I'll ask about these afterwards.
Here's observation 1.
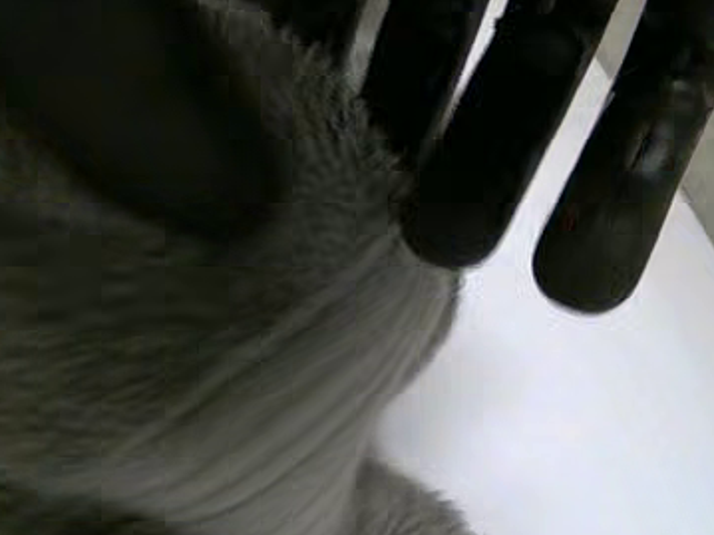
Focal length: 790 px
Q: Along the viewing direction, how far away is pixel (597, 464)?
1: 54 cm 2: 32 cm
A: 2: 32 cm
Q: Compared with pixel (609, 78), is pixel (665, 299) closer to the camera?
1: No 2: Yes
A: 2: Yes
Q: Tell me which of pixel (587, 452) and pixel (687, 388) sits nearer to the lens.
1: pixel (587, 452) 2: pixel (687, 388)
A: 1: pixel (587, 452)
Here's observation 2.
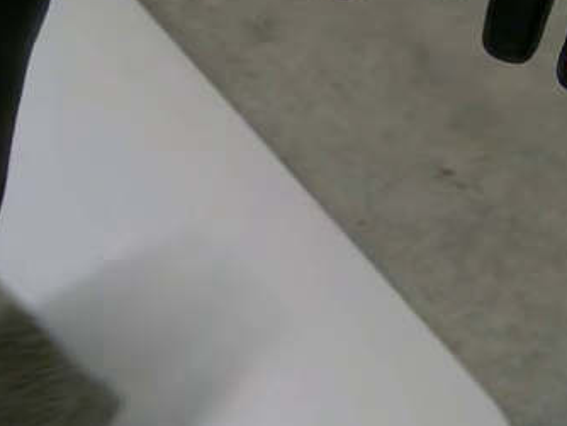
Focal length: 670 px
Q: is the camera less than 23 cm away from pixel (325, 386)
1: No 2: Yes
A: 1: No
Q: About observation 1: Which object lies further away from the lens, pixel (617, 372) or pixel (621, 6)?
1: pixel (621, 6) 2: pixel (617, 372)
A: 1: pixel (621, 6)
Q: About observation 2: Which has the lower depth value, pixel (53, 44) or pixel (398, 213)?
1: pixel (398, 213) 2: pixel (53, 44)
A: 2: pixel (53, 44)
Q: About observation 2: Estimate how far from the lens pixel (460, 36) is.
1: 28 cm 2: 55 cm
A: 2: 55 cm
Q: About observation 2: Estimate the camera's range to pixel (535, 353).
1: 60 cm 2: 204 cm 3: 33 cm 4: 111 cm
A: 1: 60 cm
